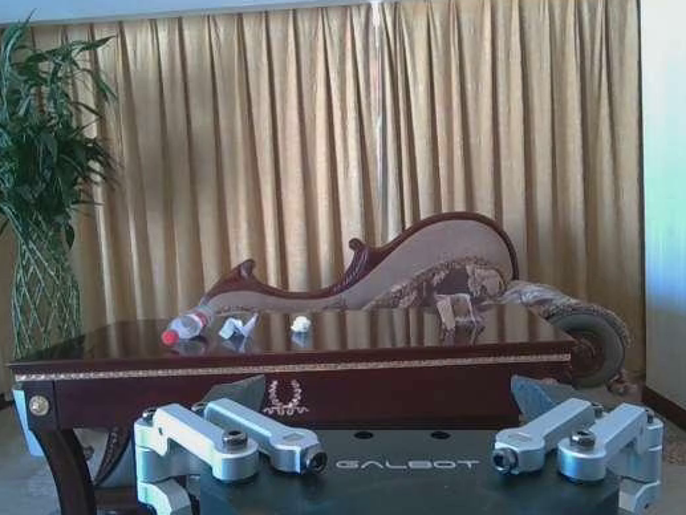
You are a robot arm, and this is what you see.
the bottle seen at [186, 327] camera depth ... 1.2 m
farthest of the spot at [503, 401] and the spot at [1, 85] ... the spot at [1, 85]
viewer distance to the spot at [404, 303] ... 2.4 m
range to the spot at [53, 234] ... 2.7 m
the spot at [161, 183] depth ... 3.3 m
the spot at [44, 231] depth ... 2.6 m
